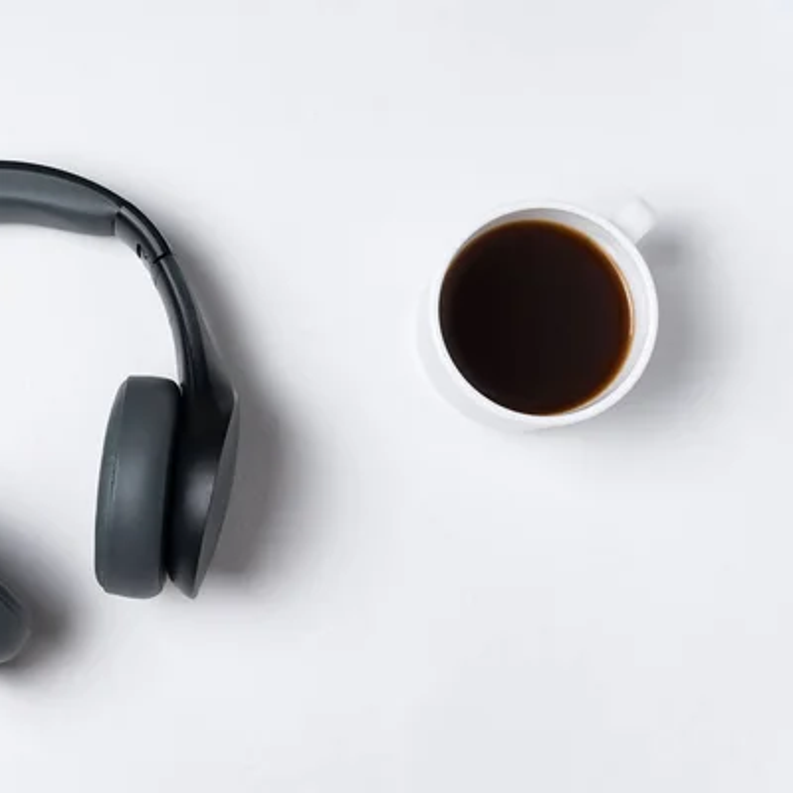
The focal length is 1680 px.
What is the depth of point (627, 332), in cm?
61.7
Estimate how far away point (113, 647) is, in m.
0.64
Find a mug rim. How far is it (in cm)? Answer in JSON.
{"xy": [603, 395], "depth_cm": 60.3}
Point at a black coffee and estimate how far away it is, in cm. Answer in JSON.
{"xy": [536, 316], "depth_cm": 62.2}
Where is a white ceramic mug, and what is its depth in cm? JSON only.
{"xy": [639, 298], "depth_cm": 61.1}
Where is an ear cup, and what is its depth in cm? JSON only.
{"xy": [135, 486], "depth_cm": 56.8}
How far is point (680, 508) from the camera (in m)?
0.65
